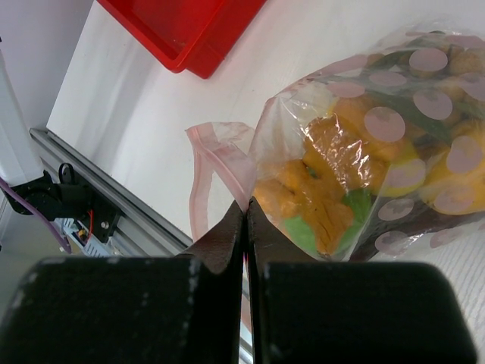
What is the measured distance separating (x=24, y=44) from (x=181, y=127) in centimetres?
45.5

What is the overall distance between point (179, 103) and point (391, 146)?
373 mm

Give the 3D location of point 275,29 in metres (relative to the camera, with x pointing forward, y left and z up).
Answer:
(0.419, -0.042, 0.219)

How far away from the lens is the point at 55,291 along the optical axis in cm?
3.7

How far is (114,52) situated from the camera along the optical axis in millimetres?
602

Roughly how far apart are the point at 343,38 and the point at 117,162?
17.06 inches

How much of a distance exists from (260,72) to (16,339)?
0.429 metres

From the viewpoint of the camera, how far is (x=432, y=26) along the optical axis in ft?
1.049

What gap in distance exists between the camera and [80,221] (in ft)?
1.863

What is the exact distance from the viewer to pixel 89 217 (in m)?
0.557

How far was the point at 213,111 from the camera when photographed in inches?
17.92

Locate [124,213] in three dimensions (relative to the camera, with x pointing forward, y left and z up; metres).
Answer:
(0.527, 0.216, -0.054)

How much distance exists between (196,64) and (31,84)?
0.502 metres

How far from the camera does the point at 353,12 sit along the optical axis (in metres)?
0.366

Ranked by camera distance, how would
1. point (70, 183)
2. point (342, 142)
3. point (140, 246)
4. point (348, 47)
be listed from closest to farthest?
point (342, 142)
point (348, 47)
point (140, 246)
point (70, 183)

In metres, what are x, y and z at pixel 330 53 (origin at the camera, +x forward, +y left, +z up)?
(0.374, -0.107, 0.166)

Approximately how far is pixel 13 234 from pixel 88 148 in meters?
0.341

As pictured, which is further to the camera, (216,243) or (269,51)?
(269,51)

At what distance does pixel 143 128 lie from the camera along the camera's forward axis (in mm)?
529

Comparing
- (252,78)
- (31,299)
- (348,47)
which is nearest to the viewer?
(31,299)

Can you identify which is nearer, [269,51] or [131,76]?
[269,51]

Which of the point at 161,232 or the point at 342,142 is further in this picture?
the point at 161,232

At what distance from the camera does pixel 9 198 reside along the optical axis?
44.8cm
